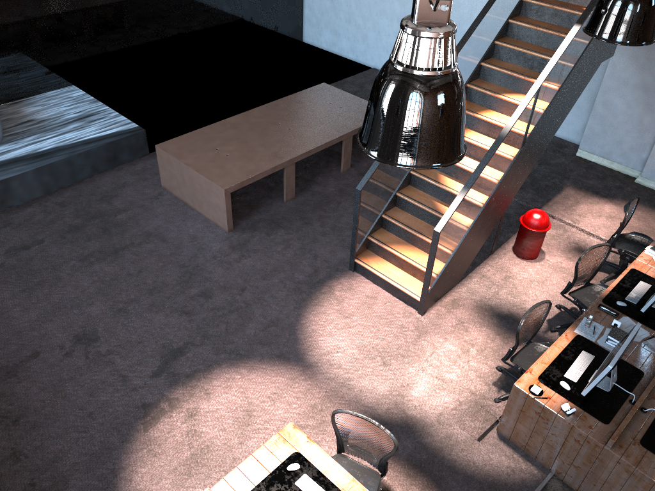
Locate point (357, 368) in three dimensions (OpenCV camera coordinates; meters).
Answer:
(0.33, 1.35, 6.24)

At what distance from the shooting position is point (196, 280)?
725 centimetres

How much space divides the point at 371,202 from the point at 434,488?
11.1ft

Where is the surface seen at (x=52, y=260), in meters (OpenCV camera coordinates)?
(-3.61, 0.20, 7.44)

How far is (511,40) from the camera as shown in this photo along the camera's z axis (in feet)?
24.7

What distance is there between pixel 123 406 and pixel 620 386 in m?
4.81

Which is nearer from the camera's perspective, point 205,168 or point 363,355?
point 363,355

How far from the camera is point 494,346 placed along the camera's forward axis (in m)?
6.57

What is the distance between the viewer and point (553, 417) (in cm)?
504

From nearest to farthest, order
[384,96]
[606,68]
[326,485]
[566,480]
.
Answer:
[384,96] → [326,485] → [566,480] → [606,68]

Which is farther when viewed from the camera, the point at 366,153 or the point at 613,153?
the point at 613,153

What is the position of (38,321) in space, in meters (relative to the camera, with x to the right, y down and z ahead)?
(-3.36, 0.89, 6.58)

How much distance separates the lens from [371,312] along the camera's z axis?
22.7 ft

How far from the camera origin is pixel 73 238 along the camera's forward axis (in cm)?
781

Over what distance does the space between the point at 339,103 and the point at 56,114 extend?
4854 millimetres

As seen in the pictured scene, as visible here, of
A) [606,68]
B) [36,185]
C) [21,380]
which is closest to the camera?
[21,380]

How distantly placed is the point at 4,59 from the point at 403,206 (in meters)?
7.31

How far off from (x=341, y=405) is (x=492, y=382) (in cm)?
167

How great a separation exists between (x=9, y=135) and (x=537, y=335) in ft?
27.6

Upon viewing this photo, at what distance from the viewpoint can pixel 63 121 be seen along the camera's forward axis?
950cm

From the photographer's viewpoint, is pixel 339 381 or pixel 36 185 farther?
pixel 36 185

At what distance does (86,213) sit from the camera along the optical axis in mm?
8284

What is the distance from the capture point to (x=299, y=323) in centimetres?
674
